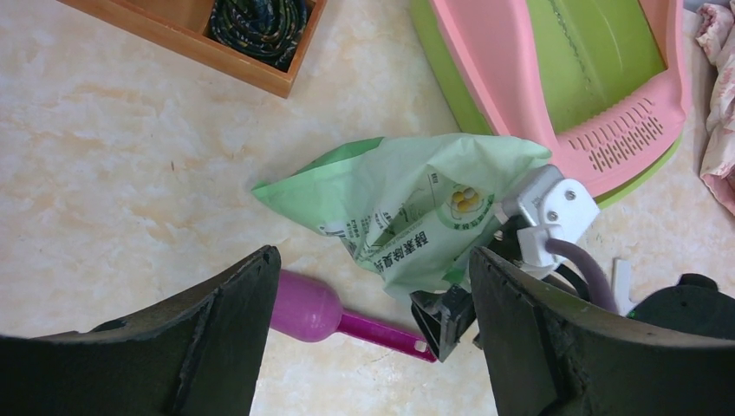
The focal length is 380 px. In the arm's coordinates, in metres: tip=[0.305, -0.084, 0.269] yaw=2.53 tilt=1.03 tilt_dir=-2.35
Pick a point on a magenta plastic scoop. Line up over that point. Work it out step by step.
Magenta plastic scoop: pixel (309, 314)
Spot straight below the gripper: (304, 258)
Error right in the image ≈ 0.002 m
Error up in the image ≈ -0.052 m
Image right, in the arm's axes = (cos(yaw), sin(yaw)) = (cos(2.53), sin(2.53)) = (-0.819, 0.574)
Image up, in the arm's axes = (-sin(yaw), cos(yaw)) = (-0.574, -0.819)
Move = error right × image right + error up × image up = 0.002 × (-0.819, 0.574) + (-0.052) × (-0.574, -0.819) = (0.028, 0.044) m
Target = tip + move = (0.305, -0.084) + (0.028, 0.044) = (0.333, -0.040) m
Length of the move = √(0.028² + 0.044²) = 0.052 m
Lined up before the move (within 0.02 m)? 0.052 ≥ 0.02, so no
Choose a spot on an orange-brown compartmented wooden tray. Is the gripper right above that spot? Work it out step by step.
Orange-brown compartmented wooden tray: pixel (172, 29)
Spot straight below the gripper: (304, 258)
Error right in the image ≈ -0.129 m
Error up in the image ≈ 0.198 m
Image right, in the arm's axes = (cos(yaw), sin(yaw)) = (cos(2.53), sin(2.53)) = (-0.819, 0.574)
Image up, in the arm's axes = (-sin(yaw), cos(yaw)) = (-0.574, -0.819)
Move = error right × image right + error up × image up = -0.129 × (-0.819, 0.574) + 0.198 × (-0.574, -0.819) = (-0.008, -0.236) m
Target = tip + move = (0.305, -0.084) + (-0.008, -0.236) = (0.297, -0.320) m
Length of the move = √((-0.008)² + (-0.236)²) = 0.236 m
Lined up (within 0.02 m)? 0.236 ≥ 0.02, so no
